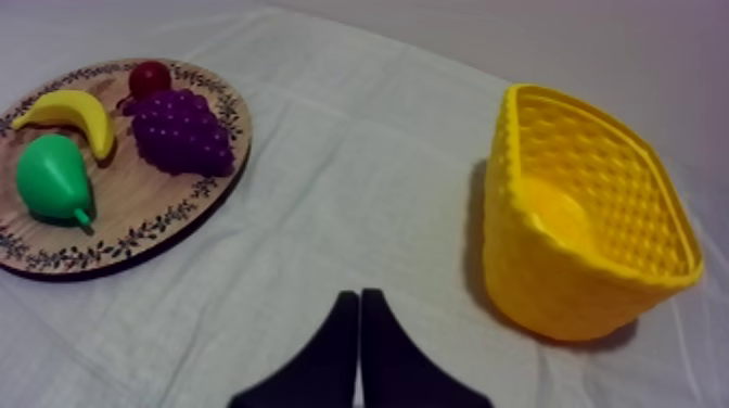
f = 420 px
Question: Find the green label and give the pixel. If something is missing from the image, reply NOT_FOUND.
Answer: NOT_FOUND

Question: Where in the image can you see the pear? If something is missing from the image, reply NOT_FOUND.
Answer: (51, 181)

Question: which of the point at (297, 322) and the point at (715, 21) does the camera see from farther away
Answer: the point at (715, 21)

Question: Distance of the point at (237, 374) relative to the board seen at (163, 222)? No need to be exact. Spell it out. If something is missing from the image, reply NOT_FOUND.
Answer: one hundred twenty-four millimetres

